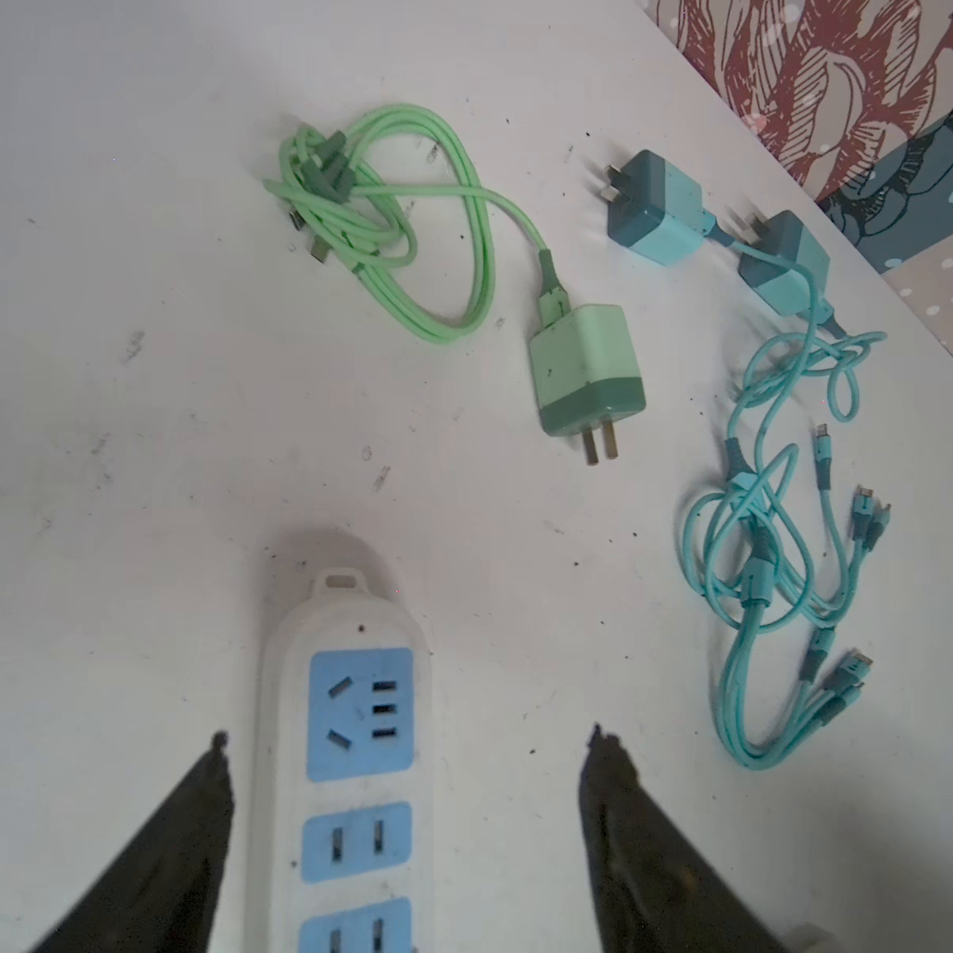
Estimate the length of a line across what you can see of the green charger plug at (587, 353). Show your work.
Actual size ≈ 4.3 cm
Opposite edges: (531, 364), (632, 346)
Apparent size = √((632 - 531)² + (364 - 346)²) = 103 px
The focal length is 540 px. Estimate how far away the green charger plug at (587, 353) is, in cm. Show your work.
Depth = focal length × actual size / apparent size = 540 × 4.3 / 103 = 22.5 cm
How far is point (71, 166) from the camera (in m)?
0.188
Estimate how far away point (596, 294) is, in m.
0.284
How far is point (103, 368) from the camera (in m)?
0.179
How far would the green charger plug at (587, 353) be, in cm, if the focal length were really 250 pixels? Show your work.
Depth = focal length × actual size / apparent size = 250 × 4.3 / 103 = 10.4 cm
